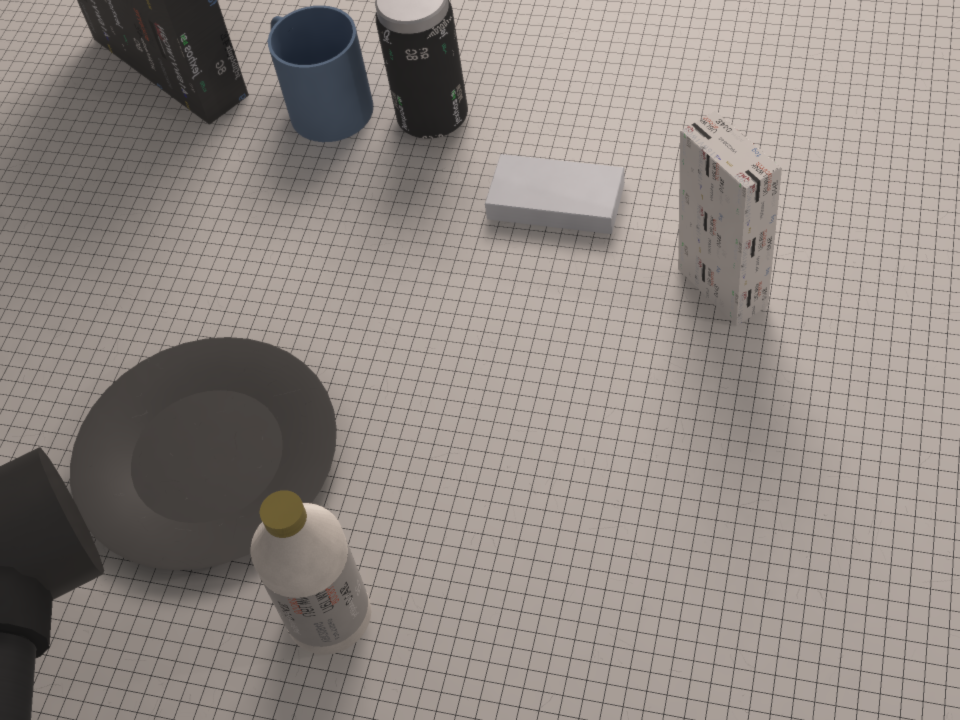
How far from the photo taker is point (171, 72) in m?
1.408

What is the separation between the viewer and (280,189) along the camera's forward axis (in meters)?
1.367

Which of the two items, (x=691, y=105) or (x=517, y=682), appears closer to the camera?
(x=517, y=682)

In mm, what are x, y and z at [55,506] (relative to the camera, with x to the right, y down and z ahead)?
(-275, 95, 920)

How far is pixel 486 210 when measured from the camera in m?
1.307

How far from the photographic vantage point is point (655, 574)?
3.590ft

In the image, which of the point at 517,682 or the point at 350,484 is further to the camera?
the point at 350,484

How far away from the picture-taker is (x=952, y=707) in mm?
1011

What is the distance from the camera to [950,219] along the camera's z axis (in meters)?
1.261

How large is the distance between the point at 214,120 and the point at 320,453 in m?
0.431

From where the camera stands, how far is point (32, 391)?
4.131ft

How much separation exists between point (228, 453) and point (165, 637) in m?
0.167

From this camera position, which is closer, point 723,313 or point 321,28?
point 723,313

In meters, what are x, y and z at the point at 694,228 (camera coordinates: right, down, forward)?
(0.180, -0.110, 1.188)

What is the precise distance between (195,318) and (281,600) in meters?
0.363

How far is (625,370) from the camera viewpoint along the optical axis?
120.5 centimetres

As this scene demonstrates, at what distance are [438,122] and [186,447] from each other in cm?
40.0
